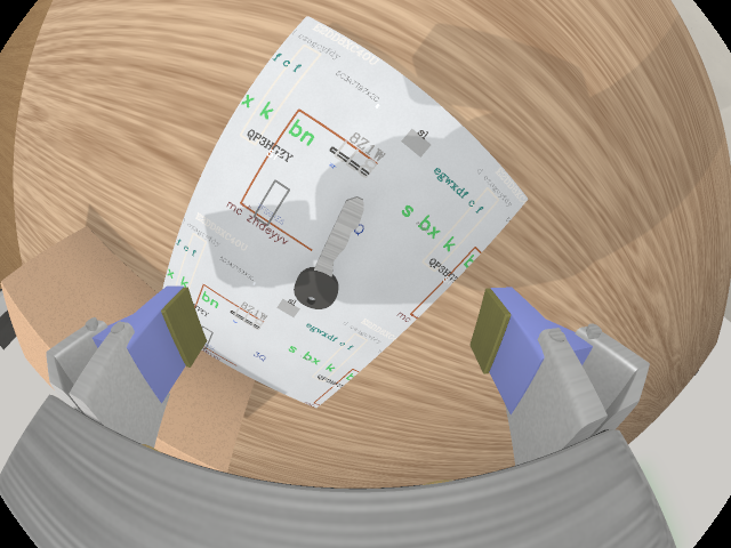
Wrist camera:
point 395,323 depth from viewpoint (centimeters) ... 12.6
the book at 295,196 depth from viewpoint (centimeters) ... 9.7
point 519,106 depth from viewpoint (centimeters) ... 9.6
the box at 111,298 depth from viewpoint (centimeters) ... 10.5
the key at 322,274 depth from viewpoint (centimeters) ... 10.8
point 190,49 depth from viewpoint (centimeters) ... 7.6
